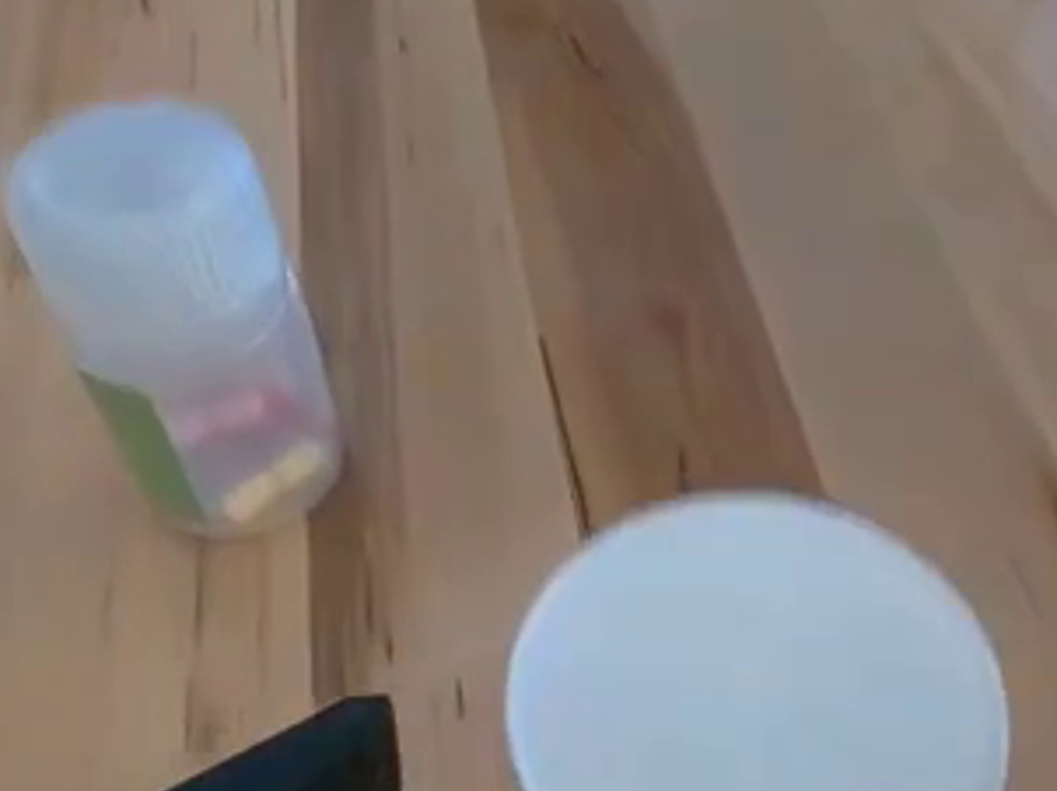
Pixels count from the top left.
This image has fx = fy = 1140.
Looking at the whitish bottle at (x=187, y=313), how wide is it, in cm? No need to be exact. 3 cm
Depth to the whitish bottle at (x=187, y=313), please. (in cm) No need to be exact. 15 cm
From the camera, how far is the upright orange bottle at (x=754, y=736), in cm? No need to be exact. 10 cm
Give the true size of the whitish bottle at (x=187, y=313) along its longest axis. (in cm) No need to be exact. 7 cm
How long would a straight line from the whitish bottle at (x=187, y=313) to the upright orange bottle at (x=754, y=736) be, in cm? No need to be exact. 10 cm
